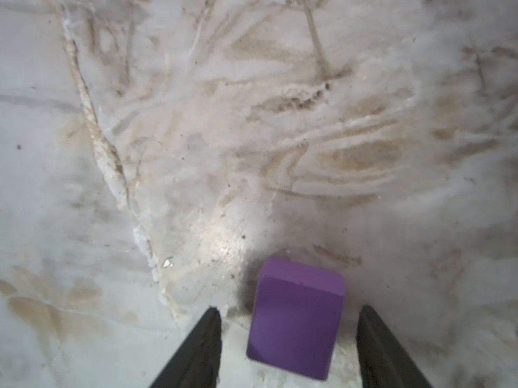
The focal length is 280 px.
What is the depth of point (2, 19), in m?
0.118
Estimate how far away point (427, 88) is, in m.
0.096
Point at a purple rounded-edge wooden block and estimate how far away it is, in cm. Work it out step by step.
Pixel: (300, 294)
Edge pixels: (253, 308), (338, 327)
Size in pixels = sqrt((338 - 253)^2 + (327 - 308)^2) = 87 px
Actual size ≈ 2.9 cm
Depth = focal length * actual size / size in pixels = 280 * 2.9 / 87 = 9.3 cm
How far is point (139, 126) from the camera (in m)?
0.112
